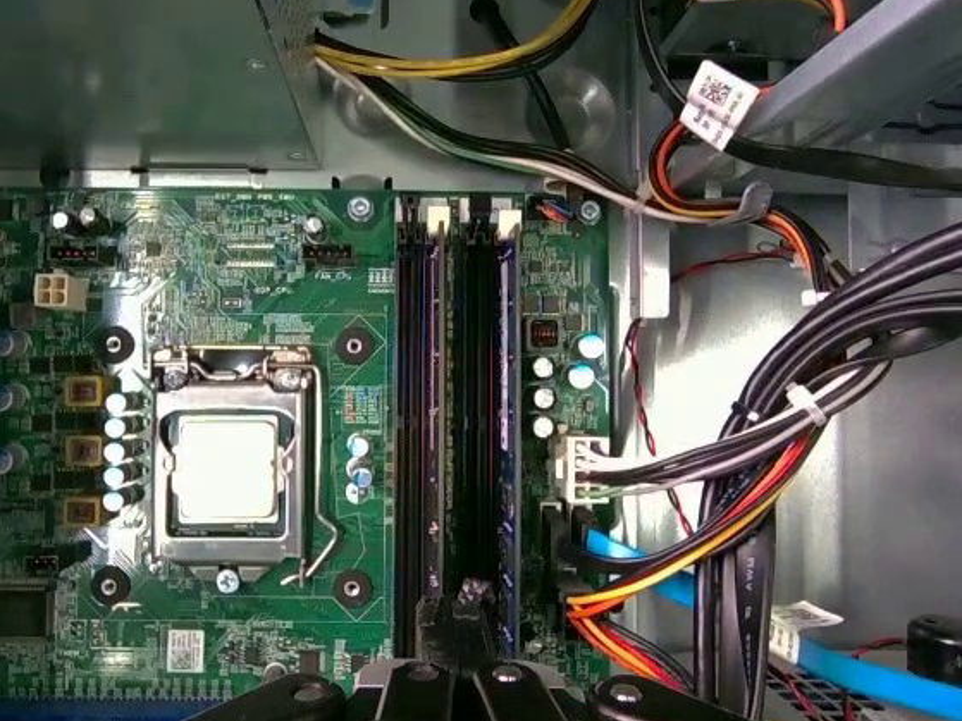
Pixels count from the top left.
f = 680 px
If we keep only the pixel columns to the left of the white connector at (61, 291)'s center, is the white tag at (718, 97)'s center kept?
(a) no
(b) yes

(a) no

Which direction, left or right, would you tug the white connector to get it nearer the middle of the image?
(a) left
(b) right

(b) right

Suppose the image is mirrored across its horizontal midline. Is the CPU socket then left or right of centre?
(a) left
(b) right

(a) left

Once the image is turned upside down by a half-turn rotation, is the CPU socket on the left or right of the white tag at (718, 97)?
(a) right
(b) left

(a) right

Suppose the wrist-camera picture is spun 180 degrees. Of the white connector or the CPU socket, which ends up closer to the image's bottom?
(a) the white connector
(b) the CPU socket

(a) the white connector

